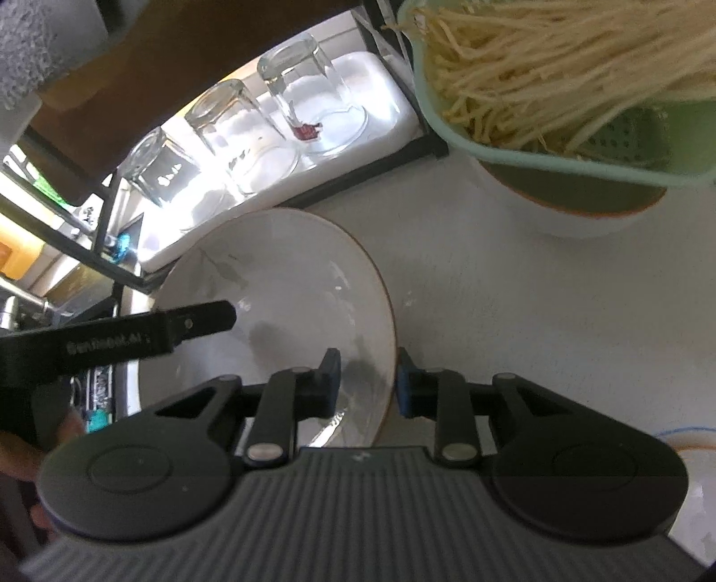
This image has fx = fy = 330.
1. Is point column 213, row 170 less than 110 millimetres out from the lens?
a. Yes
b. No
b. No
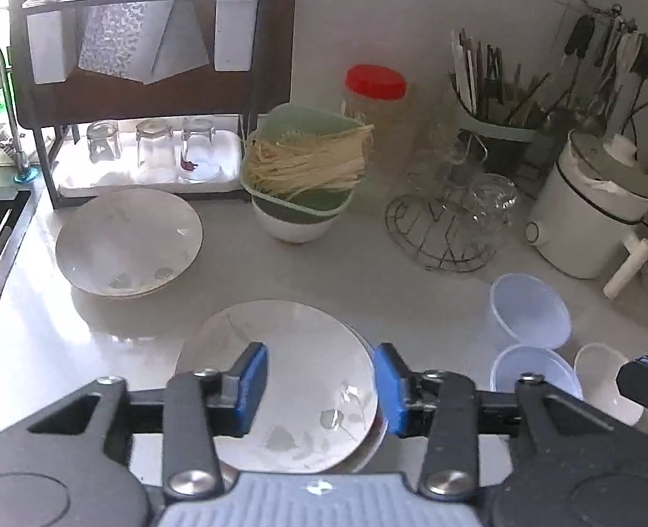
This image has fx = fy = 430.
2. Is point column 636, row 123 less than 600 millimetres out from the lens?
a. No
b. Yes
a. No
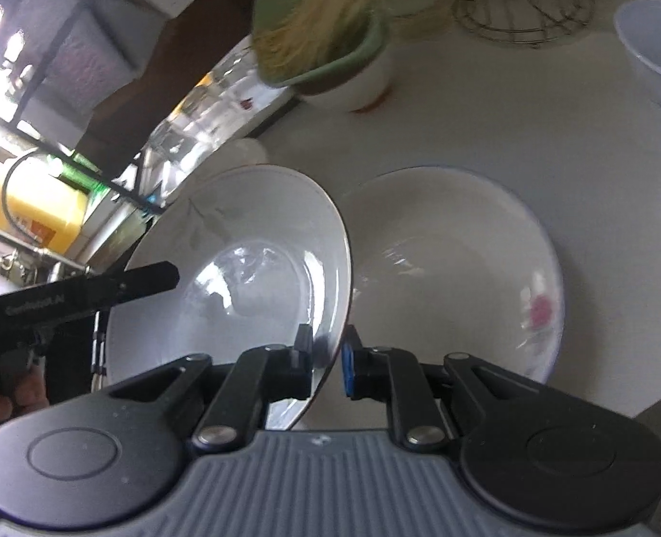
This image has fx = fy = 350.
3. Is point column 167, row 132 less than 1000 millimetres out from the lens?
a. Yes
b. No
a. Yes
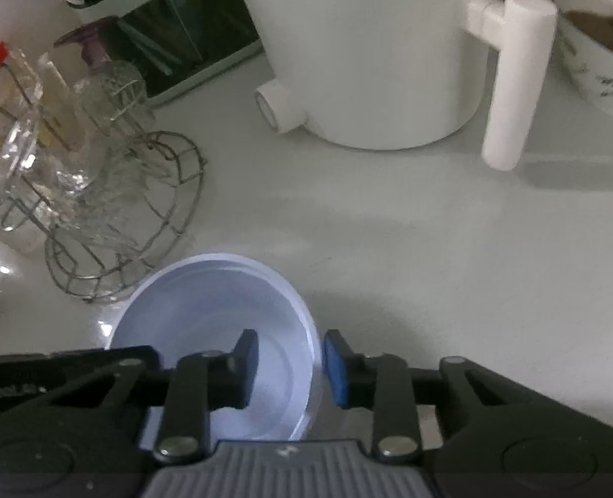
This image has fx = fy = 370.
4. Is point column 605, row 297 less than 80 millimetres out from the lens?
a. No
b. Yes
a. No
